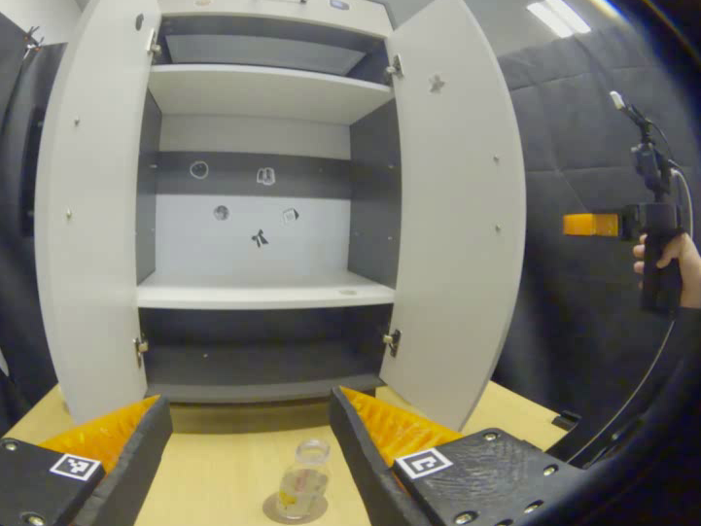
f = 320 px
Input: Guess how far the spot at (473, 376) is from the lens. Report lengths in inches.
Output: 15.6 inches.
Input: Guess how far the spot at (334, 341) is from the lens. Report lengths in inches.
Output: 31.4 inches.
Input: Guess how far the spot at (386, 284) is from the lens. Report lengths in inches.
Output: 25.7 inches.
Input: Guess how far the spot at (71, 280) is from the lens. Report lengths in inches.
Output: 7.6 inches.
